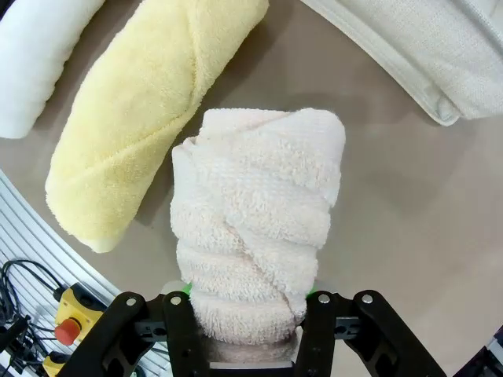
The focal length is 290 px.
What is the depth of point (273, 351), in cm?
10.4
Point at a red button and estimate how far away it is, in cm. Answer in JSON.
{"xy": [67, 333], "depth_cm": 34.0}
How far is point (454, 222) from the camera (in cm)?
22.9
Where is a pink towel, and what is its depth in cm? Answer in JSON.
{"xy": [255, 213], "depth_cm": 9.7}
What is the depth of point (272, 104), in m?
0.21
